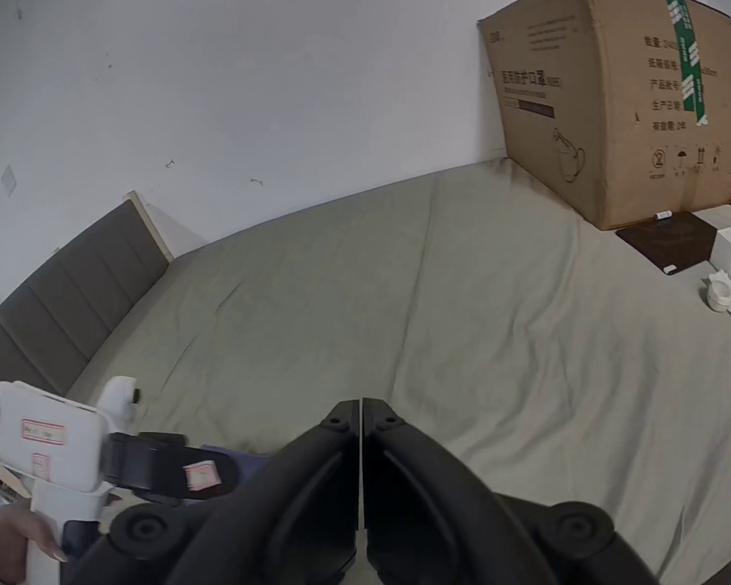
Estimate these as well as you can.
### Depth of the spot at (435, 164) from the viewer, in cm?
102.6

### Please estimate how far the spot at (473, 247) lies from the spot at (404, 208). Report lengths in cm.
30.2

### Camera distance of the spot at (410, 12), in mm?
700

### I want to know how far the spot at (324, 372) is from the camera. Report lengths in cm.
45.0

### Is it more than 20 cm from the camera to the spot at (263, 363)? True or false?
True.

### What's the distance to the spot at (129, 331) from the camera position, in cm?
79.7

